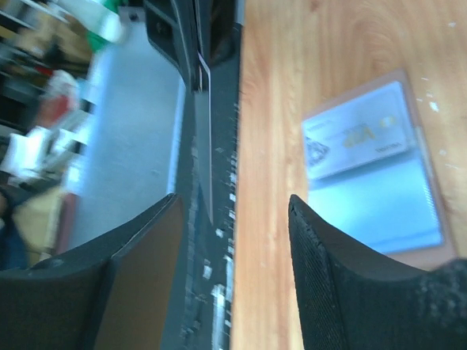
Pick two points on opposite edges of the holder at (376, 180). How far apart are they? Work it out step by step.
Real size ≈ 10.0 cm
Edges: (308, 197), (431, 164)
Size in pixels = √((431 − 308)² + (197 − 164)²) = 127 px
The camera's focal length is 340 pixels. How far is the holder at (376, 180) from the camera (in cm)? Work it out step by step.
Distance from the camera = focal length × real size ÷ size in pixels = 340 × 10.0 ÷ 127 = 26.8 cm
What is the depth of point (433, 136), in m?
0.25
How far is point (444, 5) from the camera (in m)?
0.28
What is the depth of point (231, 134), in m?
0.42
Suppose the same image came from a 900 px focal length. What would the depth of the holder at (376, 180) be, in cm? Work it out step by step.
Distance from the camera = focal length × real size ÷ size in pixels = 900 × 10.0 ÷ 127 = 70.9 cm
